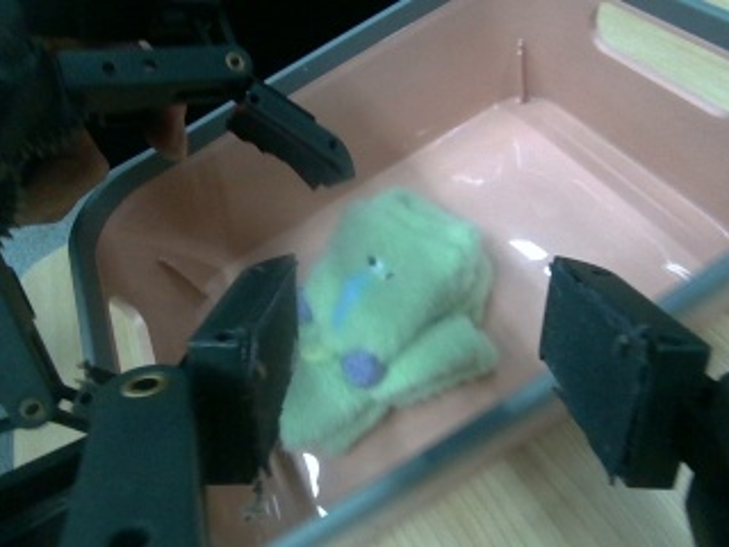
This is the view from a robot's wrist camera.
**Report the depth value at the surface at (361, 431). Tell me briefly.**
It's roughly 20.5 cm from the lens.

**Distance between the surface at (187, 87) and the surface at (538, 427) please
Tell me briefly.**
Somewhere around 18.2 cm.

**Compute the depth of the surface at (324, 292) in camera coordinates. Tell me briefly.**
The camera is 21.7 cm from the surface at (324, 292).

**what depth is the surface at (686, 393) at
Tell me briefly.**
Roughly 7.0 cm.

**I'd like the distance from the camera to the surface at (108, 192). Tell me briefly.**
Approximately 23.4 cm.

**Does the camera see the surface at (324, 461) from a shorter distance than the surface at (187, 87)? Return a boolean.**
false

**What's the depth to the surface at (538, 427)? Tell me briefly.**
It's about 20.5 cm away.

